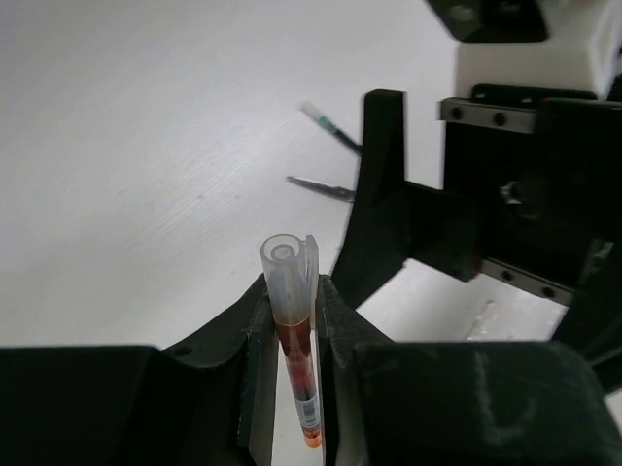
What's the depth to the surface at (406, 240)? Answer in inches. About 8.8 in.
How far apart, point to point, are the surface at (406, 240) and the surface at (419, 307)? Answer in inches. About 11.5 in.
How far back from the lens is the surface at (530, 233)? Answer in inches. About 6.8 in.
